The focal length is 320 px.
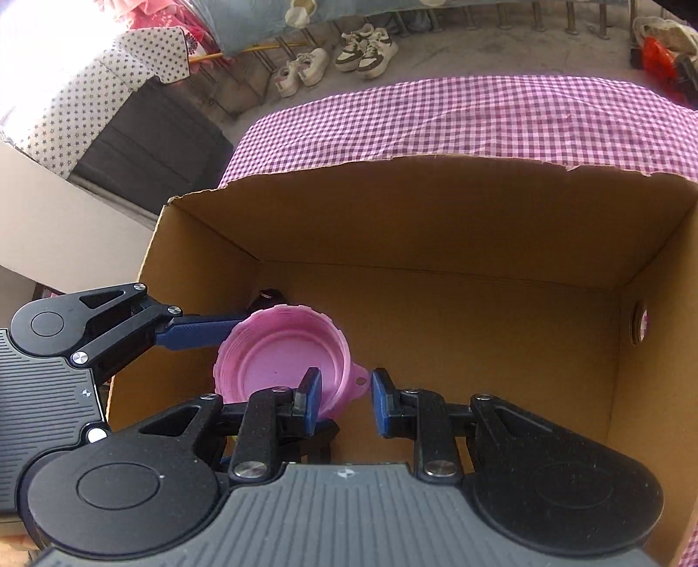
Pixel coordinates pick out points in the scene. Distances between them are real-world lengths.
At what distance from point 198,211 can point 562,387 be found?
0.853ft

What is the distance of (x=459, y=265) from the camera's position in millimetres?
192

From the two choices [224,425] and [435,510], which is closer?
[435,510]

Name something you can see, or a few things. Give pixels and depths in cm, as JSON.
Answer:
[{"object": "box", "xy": [436, 227], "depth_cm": 16.2}, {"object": "lid", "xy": [279, 353], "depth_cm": 15.2}, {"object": "purple checked tablecloth", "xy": [436, 117], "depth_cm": 25.9}]

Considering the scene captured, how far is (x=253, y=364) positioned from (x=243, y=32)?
1.571 meters

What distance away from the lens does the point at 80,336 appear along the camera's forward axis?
0.387 feet

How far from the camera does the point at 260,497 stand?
0.163 ft

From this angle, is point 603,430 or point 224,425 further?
point 603,430

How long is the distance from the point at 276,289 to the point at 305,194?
0.115 meters

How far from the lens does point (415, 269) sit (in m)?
0.216

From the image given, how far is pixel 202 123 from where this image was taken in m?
0.991

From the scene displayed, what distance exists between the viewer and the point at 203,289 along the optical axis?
229 mm

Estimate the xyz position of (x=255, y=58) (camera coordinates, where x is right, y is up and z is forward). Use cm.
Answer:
(-44.3, 116.9, 123.7)

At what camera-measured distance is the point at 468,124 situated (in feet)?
0.789

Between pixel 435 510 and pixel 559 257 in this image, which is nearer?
pixel 435 510

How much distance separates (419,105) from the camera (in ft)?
0.903

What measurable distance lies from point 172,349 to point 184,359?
7.8 cm

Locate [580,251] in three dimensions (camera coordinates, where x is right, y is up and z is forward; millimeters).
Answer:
(119, 23, 134)
